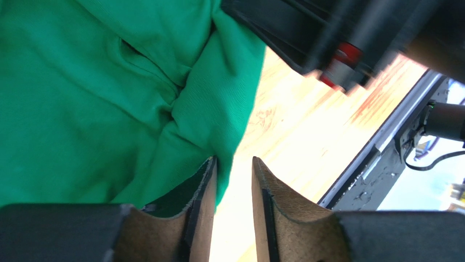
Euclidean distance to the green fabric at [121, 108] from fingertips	8 cm
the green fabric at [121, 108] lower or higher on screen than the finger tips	higher
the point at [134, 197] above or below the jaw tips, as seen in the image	below
